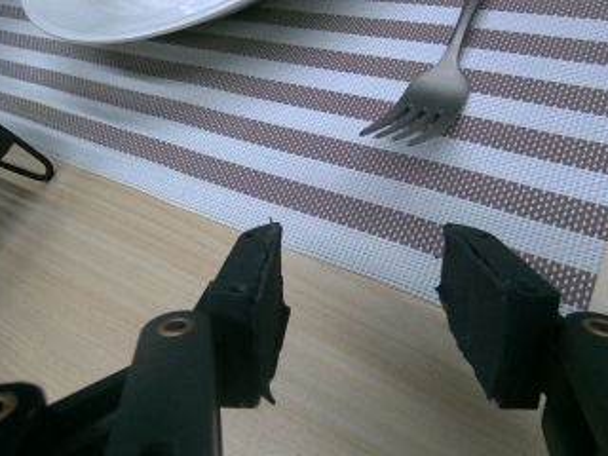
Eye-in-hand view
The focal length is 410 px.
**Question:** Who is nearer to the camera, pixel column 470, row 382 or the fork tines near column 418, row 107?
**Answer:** Pixel column 470, row 382

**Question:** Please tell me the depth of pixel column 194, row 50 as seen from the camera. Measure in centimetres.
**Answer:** Around 21.7cm

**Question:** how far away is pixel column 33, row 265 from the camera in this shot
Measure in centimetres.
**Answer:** Around 18.3cm

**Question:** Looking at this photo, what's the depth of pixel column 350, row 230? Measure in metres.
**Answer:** Around 0.143m

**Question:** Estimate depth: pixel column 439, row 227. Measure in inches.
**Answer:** Around 5.3in

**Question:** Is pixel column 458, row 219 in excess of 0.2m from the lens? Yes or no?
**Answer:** No

